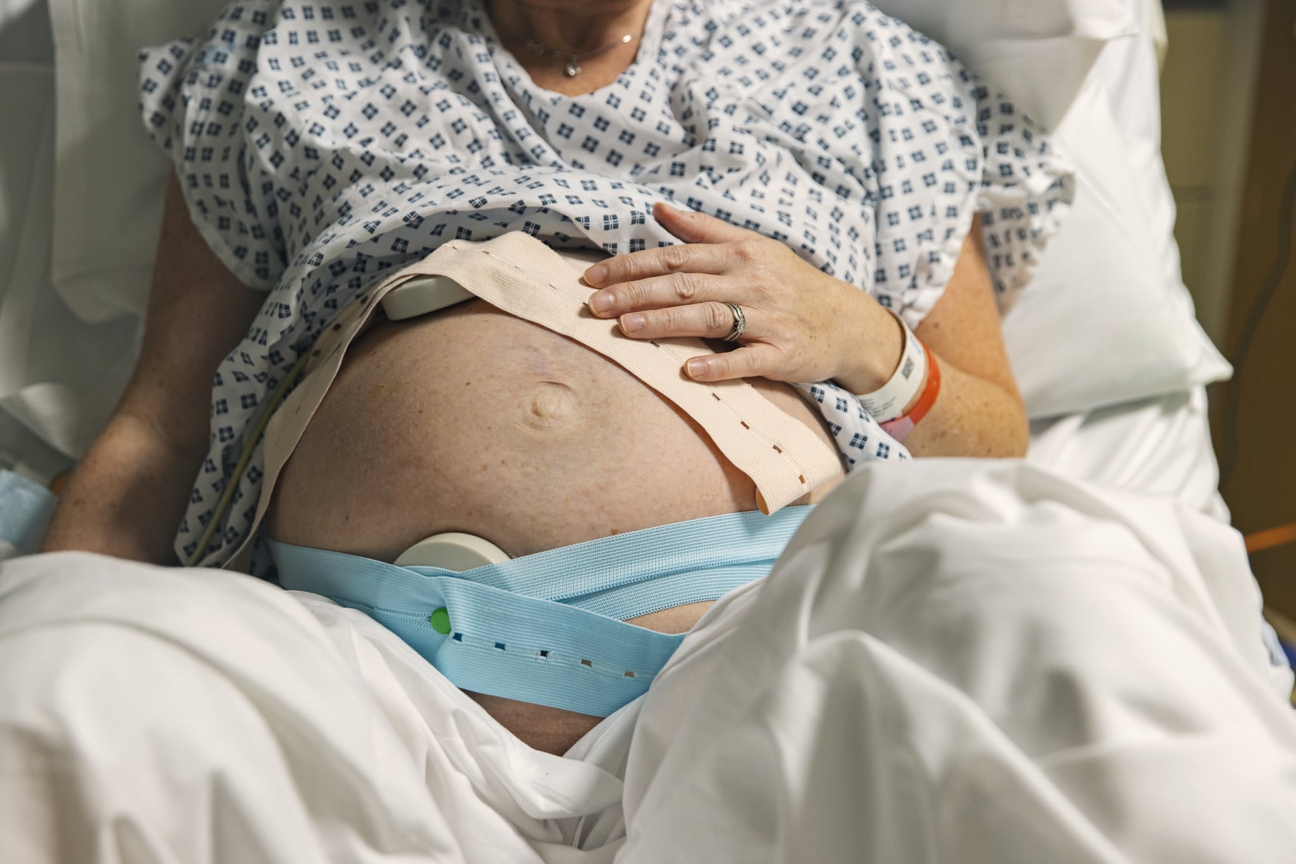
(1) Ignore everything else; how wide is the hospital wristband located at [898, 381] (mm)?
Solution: 21 millimetres
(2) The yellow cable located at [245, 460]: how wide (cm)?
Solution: 0.5 centimetres
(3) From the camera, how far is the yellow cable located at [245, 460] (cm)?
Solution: 90.5 centimetres
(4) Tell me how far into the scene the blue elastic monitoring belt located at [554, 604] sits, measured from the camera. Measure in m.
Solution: 0.754 metres
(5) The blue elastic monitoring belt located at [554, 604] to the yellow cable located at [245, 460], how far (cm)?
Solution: 27.4 centimetres
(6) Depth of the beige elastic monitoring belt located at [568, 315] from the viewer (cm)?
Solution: 81.8 centimetres
